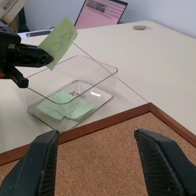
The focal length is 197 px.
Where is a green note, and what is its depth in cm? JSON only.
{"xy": [59, 43], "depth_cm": 29.6}
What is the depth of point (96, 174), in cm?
22.6
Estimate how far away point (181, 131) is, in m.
0.279
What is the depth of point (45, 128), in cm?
29.9
